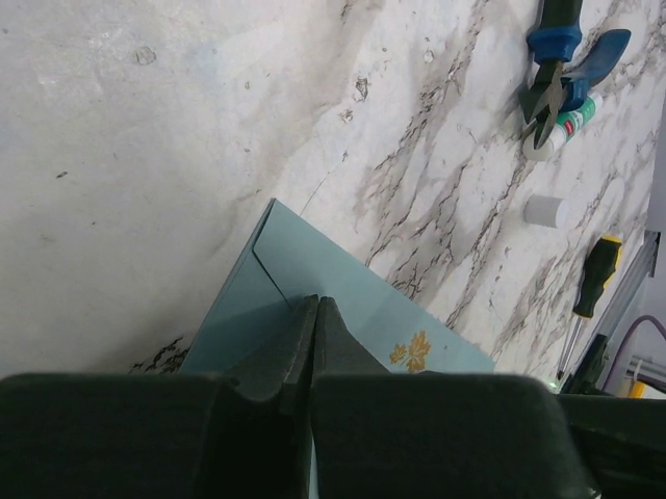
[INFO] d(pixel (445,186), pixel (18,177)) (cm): 17
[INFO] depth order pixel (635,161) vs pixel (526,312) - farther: pixel (635,161)
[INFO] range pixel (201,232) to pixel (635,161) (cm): 50
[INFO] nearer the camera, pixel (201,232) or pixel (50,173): pixel (50,173)
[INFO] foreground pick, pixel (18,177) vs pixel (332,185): pixel (18,177)
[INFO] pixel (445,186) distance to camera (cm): 20
